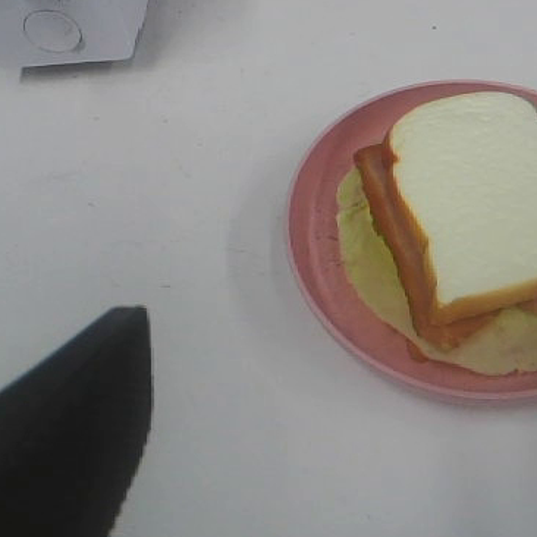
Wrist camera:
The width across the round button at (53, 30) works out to 3.5 centimeters.
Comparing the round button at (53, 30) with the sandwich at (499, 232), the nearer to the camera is the sandwich.
